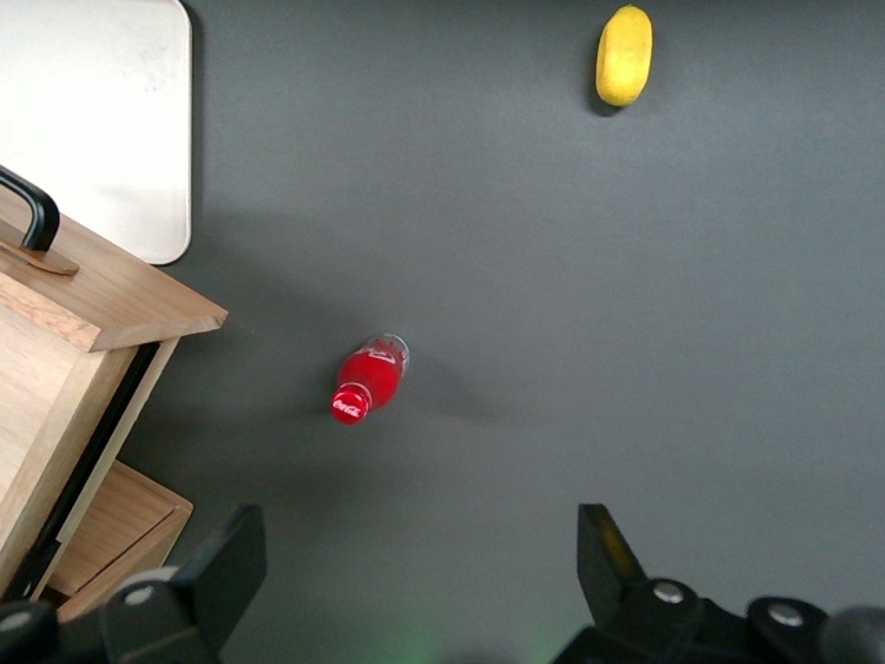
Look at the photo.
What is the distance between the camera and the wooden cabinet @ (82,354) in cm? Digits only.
29.2
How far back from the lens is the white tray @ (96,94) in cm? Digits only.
54.9
